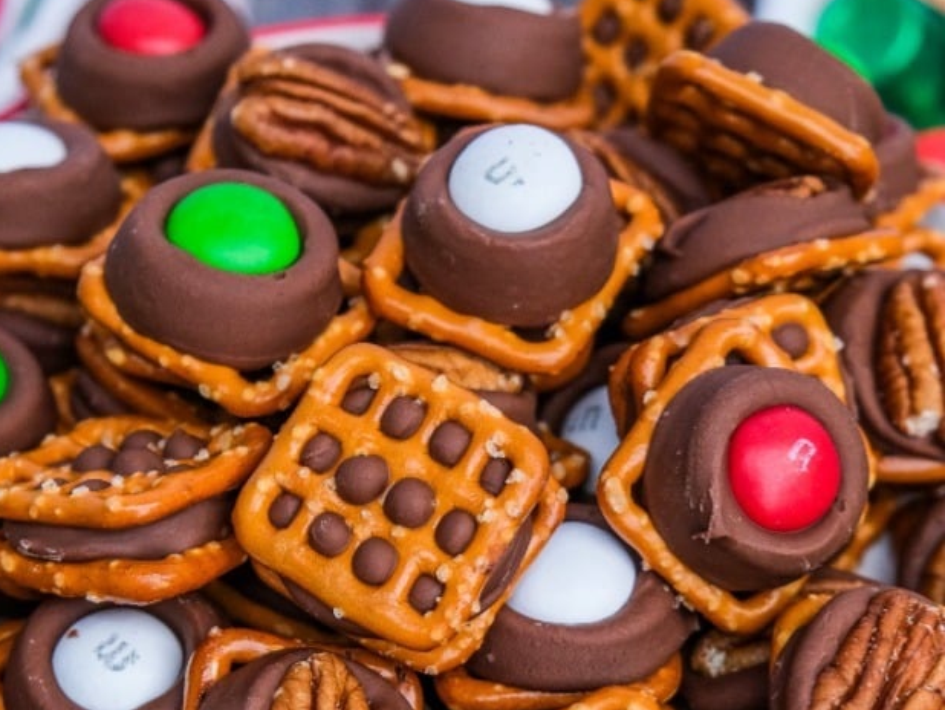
Query: The waffle-pattern pretzel seen at (410, 554): how wide (cm)?
Result: Around 2.9 centimeters.
Query: Set the gripper width for the white m&m candy seen at (514, 178): how wide is it (cm)?
Result: Around 1.4 centimeters.
Query: how far away is the white m&m candy seen at (514, 178) from the camera in this shot
Measure in cm.
Result: Around 28.0 centimeters.
Query: What's the distance between the white m&m candy seen at (514, 178) and the waffle-pattern pretzel seen at (410, 554) (cm)?
Result: Around 4.2 centimeters.
Query: distance from camera to the waffle-pattern pretzel seen at (410, 554) (cm)?
Result: Around 27.1 centimeters.
